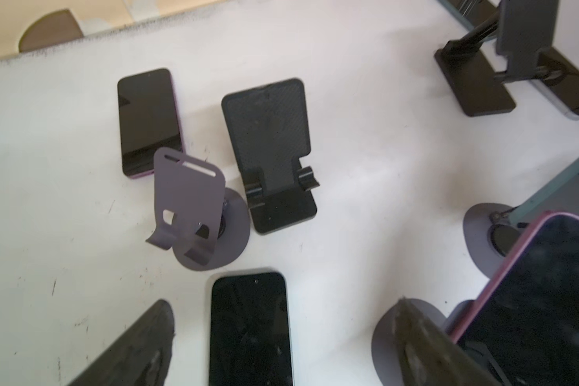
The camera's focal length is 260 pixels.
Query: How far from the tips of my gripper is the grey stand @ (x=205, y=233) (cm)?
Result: The grey stand @ (x=205, y=233) is 14.8 centimeters away.
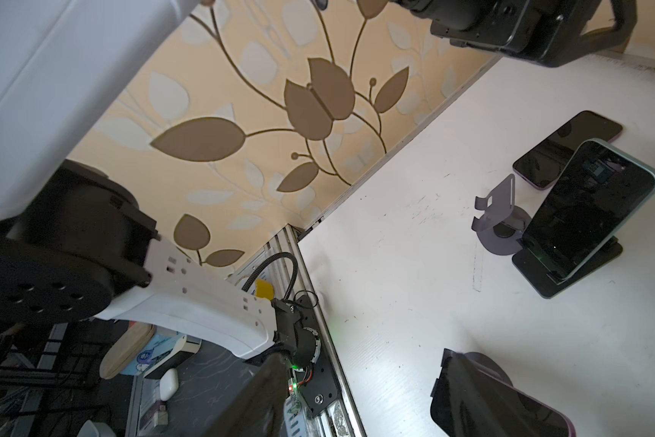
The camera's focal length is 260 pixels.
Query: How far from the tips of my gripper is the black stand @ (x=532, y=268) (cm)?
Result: The black stand @ (x=532, y=268) is 36.1 centimeters away.
